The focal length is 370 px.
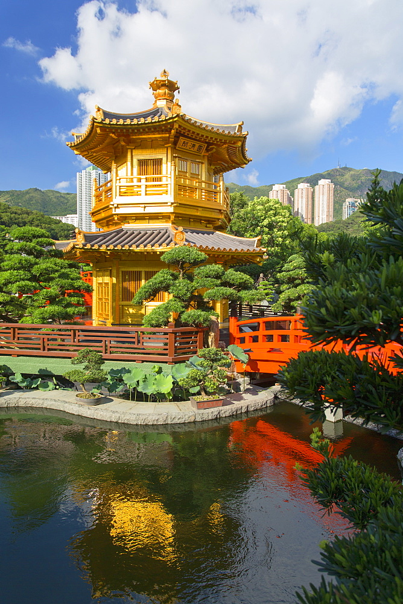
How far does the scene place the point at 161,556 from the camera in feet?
15.9

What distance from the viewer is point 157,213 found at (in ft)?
47.6

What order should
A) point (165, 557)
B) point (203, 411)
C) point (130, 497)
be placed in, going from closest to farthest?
point (165, 557) < point (130, 497) < point (203, 411)

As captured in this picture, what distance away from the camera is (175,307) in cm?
1049

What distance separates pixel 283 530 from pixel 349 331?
14.6ft

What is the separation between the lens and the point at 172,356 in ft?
35.4

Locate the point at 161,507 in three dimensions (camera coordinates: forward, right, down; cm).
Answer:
(598, -64, 328)

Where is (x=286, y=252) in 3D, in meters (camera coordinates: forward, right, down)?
(27.11, 6.16, -3.57)

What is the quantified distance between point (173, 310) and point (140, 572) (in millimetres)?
6715

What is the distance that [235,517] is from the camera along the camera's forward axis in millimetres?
5762

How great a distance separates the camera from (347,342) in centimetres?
252

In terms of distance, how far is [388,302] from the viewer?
213 cm

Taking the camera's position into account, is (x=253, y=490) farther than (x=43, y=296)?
No

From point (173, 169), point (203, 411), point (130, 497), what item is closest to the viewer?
point (130, 497)

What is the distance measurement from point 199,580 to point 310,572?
138 cm

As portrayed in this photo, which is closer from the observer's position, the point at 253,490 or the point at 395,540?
the point at 395,540

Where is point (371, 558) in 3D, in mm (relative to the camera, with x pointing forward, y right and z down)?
(2082, 948, 1429)

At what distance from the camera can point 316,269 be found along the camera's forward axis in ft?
9.91

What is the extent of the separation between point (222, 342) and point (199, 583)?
8.53 metres

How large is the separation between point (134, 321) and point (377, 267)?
12296 mm

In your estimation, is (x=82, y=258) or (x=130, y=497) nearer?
(x=130, y=497)

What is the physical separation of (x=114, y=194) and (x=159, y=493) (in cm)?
1158

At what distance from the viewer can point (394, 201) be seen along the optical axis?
255 centimetres
